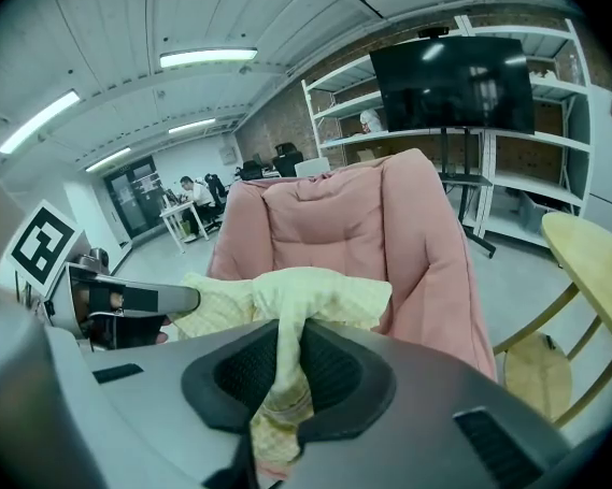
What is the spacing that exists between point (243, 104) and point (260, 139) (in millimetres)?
1152

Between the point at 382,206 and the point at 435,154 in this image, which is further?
the point at 435,154

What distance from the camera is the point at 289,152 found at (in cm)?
191.9

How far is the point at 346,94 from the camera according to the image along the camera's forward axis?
183.3 centimetres

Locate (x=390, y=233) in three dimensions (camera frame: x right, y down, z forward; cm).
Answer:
(21.8, -2.6, 39.4)

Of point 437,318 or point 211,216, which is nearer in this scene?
point 437,318

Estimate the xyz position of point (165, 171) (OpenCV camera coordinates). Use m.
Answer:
(-4.478, -2.320, 3.843)

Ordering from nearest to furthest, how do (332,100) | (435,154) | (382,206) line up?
1. (382,206)
2. (435,154)
3. (332,100)

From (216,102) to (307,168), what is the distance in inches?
130.87

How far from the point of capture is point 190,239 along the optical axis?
8.887 feet

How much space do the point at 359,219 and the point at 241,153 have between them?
20.262ft

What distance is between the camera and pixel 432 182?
320 millimetres

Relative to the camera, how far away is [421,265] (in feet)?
1.053

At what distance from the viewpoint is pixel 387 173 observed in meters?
0.405

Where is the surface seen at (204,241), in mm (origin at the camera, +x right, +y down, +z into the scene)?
(-1802, -46, 2598)

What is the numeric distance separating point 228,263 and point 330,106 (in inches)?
112.04

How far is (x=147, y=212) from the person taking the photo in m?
3.928

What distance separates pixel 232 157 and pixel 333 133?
4171 mm

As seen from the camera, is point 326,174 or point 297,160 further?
point 297,160

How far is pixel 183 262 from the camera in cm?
205.7

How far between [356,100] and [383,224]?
1787 millimetres

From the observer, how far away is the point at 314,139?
2.716 metres

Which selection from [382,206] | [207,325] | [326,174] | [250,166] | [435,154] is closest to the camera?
[207,325]
